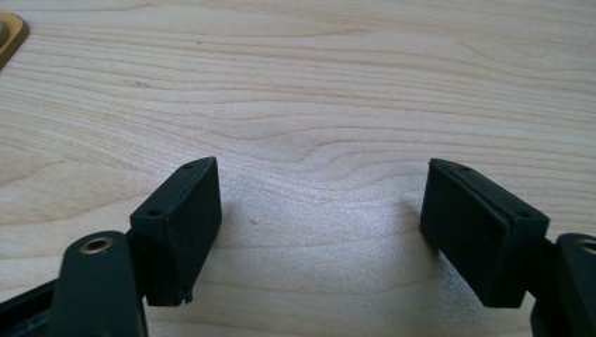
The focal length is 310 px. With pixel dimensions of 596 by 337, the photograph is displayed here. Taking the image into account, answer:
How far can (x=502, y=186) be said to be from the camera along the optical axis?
11.1 centimetres

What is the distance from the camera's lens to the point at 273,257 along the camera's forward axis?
98mm

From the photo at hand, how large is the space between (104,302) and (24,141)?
10.8 cm

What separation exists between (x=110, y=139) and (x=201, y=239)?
0.233ft

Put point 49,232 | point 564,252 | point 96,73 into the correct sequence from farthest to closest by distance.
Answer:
1. point 96,73
2. point 49,232
3. point 564,252

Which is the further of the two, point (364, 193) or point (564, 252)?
point (364, 193)

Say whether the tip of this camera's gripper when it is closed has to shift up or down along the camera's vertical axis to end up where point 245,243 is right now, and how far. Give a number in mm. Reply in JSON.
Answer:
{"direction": "down", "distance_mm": 18}

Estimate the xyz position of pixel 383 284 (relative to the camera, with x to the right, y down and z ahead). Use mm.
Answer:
(27, 36, 95)

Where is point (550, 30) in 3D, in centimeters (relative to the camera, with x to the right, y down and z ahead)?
(12.7, -6.9, 15.2)

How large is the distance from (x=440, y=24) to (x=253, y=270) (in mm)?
147

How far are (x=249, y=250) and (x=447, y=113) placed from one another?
0.316 feet

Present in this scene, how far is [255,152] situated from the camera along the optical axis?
0.382 feet

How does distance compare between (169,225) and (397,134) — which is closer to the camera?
(169,225)

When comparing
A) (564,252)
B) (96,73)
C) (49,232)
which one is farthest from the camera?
(96,73)

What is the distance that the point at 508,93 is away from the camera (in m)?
0.132

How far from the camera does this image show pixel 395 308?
0.091 m

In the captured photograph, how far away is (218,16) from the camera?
0.156 m

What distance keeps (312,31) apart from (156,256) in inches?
5.01

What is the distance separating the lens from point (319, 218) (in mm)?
105

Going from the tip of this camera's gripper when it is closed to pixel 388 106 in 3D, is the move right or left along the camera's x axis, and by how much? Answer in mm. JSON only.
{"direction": "right", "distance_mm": 29}

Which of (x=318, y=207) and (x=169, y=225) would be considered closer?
(x=169, y=225)

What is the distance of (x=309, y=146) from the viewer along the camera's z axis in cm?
11.8

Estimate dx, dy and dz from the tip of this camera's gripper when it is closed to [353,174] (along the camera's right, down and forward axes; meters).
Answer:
(0.012, -0.004, 0.000)

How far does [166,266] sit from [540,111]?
0.151m

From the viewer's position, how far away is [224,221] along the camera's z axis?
0.341 feet

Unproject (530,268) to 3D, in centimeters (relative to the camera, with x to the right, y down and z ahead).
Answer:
(4.9, 2.1, 6.3)

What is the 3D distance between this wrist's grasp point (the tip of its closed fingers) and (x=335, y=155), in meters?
0.013
